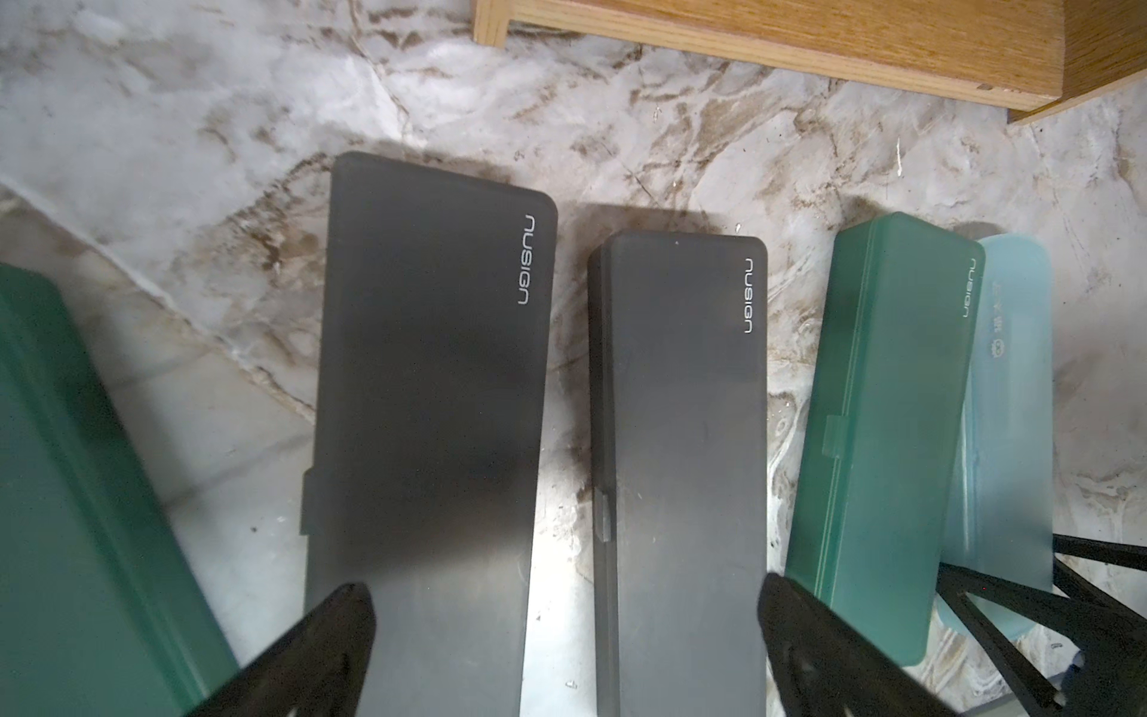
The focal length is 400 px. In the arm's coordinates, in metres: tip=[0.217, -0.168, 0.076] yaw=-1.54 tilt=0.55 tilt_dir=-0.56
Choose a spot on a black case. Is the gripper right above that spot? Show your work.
Black case: pixel (420, 486)
Where the gripper would land: (527, 531)
Offset right in the picture ≈ -0.033 m
Offset up in the picture ≈ 0.017 m
Picture right, in the arm's axes = (cos(yaw), sin(yaw)) = (cos(-1.54), sin(-1.54)) = (0.031, -1.000)
Picture up, in the arm's axes = (-sin(yaw), cos(yaw)) = (1.000, 0.031)
Move = offset right × picture right + offset up × picture up = -0.033 × (0.031, -1.000) + 0.017 × (1.000, 0.031) = (0.016, 0.034) m
New position = tip + move = (0.217, -0.168) + (0.016, 0.034) = (0.233, -0.134) m
Length of the move = √(0.016² + 0.034²) = 0.038 m
Lined up (within 0.02 m)? 0.038 ≥ 0.02, so no
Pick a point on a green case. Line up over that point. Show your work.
Green case: pixel (902, 302)
Where the gripper would land: (527, 531)
Offset right in the picture ≈ 0.173 m
Offset up in the picture ≈ 0.077 m
Picture right, in the arm's axes = (cos(yaw), sin(yaw)) = (cos(-1.54), sin(-1.54)) = (0.031, -1.000)
Picture up, in the arm's axes = (-sin(yaw), cos(yaw)) = (1.000, 0.031)
Move = offset right × picture right + offset up × picture up = 0.173 × (0.031, -1.000) + 0.077 × (1.000, 0.031) = (0.082, -0.171) m
New position = tip + move = (0.217, -0.168) + (0.082, -0.171) = (0.299, -0.339) m
Length of the move = √(0.082² + (-0.171)²) = 0.190 m
Already lined up (within 0.02 m)? 0.190 ≥ 0.02, so no
